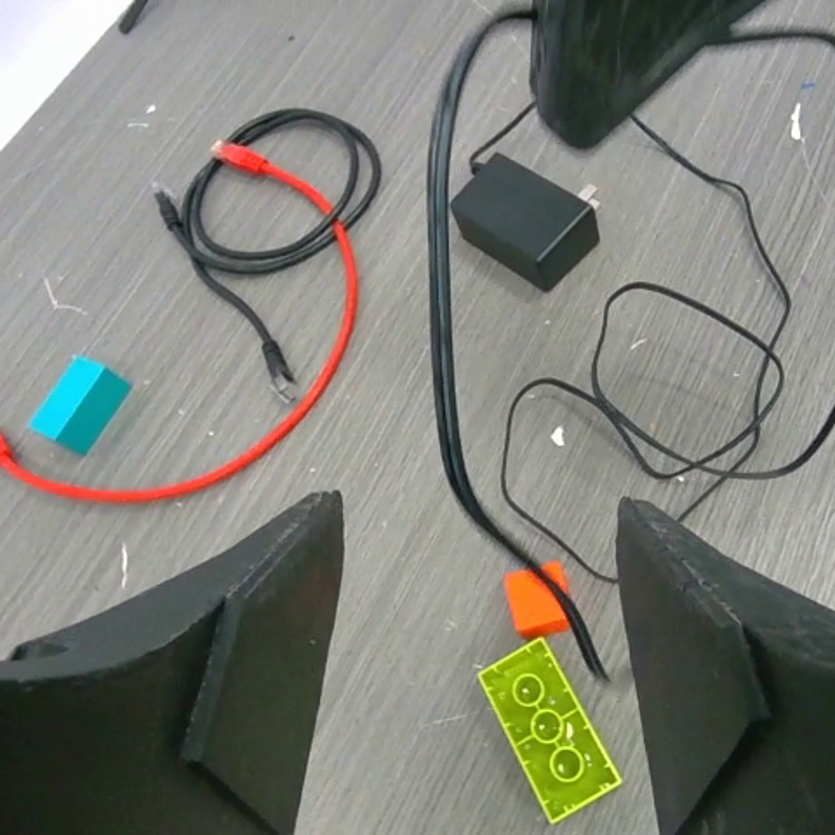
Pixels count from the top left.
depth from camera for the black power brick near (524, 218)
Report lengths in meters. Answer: 0.399 meters from the camera.
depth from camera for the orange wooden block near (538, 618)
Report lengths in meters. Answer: 0.316 meters from the camera.
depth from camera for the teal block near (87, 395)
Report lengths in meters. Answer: 0.425 meters from the camera.
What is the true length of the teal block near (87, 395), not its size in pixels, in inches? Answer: close to 1.9 inches
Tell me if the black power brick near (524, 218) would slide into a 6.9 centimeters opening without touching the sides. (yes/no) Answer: Yes
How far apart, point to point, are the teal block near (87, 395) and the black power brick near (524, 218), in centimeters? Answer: About 26.5 centimeters, straight-line.
